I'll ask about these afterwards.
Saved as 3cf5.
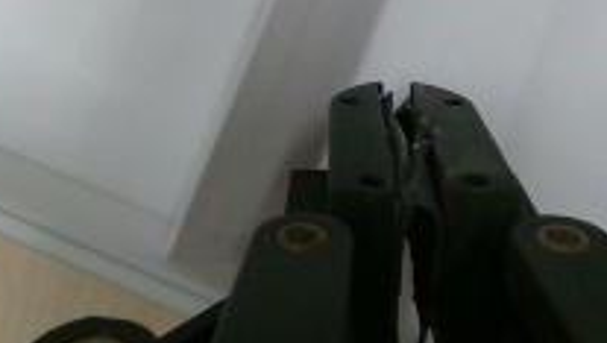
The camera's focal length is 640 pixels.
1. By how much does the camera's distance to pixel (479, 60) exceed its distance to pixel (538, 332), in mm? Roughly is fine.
92mm.
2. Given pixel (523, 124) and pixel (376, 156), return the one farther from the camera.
Pixel (523, 124).
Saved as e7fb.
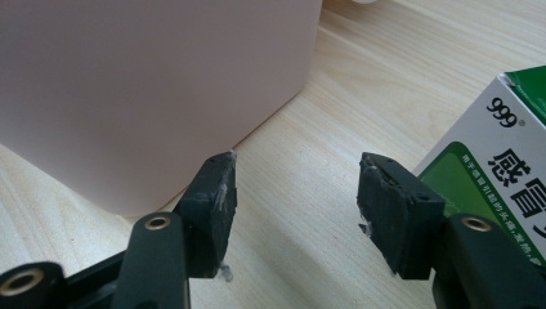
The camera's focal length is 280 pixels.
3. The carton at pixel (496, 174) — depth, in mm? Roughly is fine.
101mm.
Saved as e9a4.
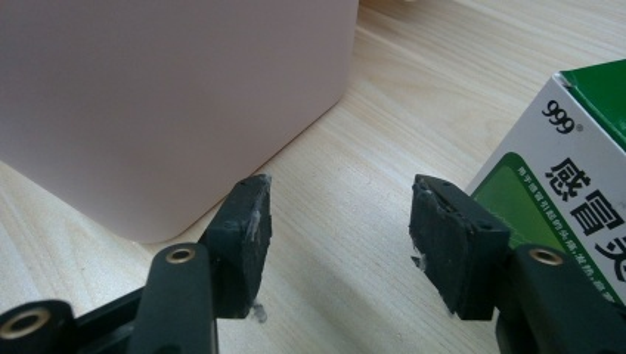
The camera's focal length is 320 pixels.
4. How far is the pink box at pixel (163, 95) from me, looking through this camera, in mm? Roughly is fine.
97mm.
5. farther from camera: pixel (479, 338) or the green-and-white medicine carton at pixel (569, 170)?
Pixel (479, 338).
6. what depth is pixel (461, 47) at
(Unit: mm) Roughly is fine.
219mm.
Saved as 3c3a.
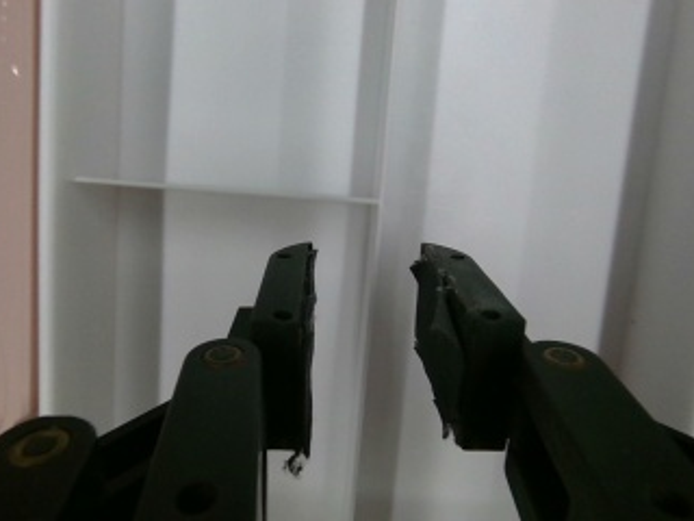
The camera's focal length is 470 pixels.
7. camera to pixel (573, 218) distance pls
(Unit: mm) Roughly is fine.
142mm.
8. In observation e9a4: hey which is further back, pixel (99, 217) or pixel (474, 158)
Pixel (474, 158).
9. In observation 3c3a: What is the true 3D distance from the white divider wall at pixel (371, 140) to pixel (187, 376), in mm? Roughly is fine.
99mm.
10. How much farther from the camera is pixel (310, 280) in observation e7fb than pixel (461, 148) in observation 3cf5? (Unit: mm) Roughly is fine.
41mm.
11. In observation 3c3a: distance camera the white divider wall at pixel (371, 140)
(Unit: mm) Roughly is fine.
143mm.
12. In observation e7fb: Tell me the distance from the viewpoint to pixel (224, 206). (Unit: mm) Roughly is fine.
82mm.
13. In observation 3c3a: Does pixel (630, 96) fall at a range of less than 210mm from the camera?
Yes.
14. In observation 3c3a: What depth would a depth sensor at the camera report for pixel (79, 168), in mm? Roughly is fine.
124mm.
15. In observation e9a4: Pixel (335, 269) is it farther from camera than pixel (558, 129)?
Yes.
